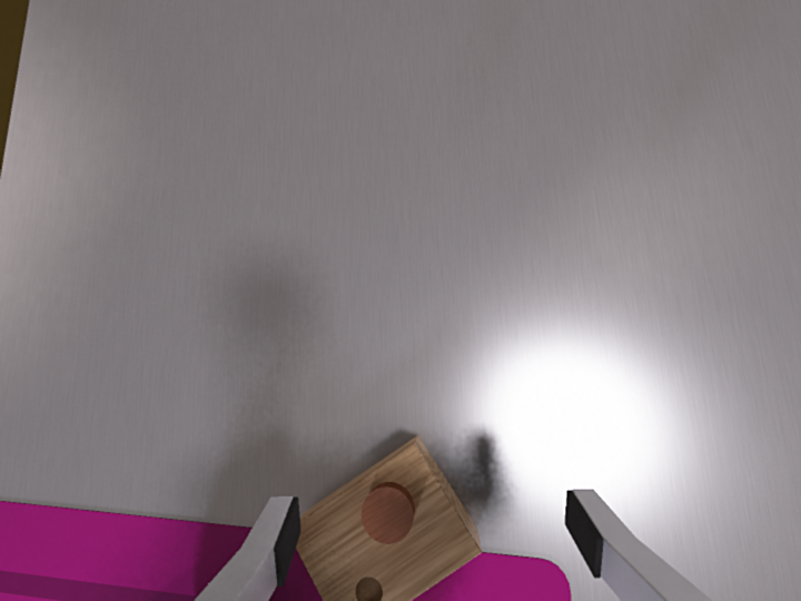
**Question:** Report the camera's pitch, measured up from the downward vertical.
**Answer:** 12°

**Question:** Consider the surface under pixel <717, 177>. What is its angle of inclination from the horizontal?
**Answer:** 0°

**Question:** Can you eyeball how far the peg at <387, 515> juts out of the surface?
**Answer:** 1 centimetre

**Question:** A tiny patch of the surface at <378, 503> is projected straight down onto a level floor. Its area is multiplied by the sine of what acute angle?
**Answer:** 90°

